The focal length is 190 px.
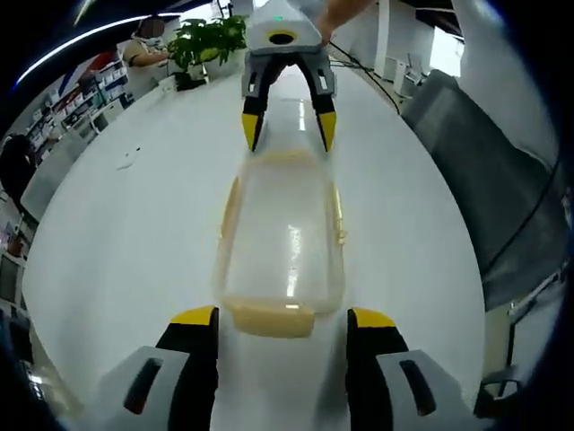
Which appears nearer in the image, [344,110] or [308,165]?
[308,165]

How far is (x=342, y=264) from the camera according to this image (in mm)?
160

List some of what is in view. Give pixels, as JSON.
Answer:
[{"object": "potted plant", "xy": [206, 40]}, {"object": "clear container", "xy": [280, 238]}]

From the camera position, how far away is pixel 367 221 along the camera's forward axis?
0.601 feet

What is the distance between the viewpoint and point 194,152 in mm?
264

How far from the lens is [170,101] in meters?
0.470

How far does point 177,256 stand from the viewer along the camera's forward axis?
0.170m

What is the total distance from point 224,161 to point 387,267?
235 mm

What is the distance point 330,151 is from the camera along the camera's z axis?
0.809 feet

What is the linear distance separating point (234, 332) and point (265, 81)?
0.254 meters

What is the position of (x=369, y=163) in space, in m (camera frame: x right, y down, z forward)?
(0.119, -0.081, 0.232)

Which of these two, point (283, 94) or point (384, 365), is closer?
point (384, 365)

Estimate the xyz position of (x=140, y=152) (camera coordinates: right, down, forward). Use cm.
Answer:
(-30.0, -14.8, 29.5)

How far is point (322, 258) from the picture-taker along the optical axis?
0.541 ft

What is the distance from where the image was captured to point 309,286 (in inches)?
5.95

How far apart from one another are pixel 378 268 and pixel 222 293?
142 millimetres

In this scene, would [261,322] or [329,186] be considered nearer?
[261,322]

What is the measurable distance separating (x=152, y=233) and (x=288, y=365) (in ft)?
0.647
